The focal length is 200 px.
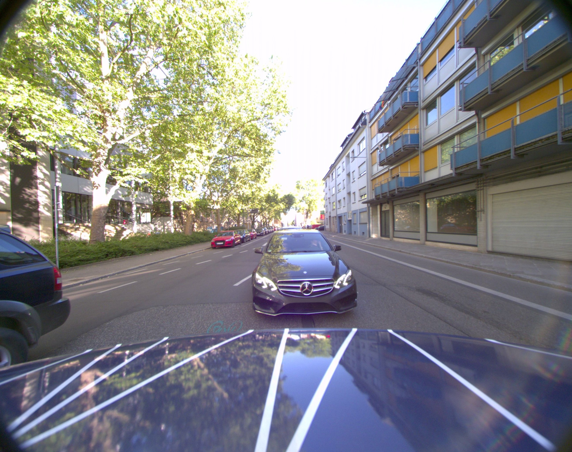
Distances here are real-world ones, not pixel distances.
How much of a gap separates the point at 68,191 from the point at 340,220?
115 ft

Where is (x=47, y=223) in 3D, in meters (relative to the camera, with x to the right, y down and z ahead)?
(-16.62, -0.34, 13.92)

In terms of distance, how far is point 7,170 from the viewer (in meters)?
12.0

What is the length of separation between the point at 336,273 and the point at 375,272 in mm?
4468

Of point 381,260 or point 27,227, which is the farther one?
point 27,227

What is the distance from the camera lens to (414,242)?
14.0m

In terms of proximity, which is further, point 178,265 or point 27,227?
point 27,227

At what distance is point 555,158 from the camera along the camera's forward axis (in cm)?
647

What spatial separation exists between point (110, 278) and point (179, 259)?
438 centimetres

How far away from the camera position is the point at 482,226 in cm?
899

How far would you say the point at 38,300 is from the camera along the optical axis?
2.24 metres

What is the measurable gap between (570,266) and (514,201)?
2.72 m

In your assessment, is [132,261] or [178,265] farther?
[132,261]

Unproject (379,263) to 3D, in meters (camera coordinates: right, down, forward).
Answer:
(4.04, 1.54, 8.78)

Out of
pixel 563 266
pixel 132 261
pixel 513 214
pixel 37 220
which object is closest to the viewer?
pixel 563 266

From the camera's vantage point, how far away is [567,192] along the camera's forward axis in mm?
6315

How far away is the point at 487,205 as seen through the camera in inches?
347

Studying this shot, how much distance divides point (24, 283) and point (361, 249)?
45.9 ft

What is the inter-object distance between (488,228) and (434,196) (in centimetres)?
376

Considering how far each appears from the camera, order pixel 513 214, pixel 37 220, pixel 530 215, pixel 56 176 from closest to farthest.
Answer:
1. pixel 530 215
2. pixel 513 214
3. pixel 37 220
4. pixel 56 176

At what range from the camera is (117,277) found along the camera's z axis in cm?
777

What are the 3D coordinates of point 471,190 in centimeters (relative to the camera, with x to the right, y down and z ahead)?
(882, -181, 959)

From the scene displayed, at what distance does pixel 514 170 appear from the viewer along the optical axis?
764 centimetres
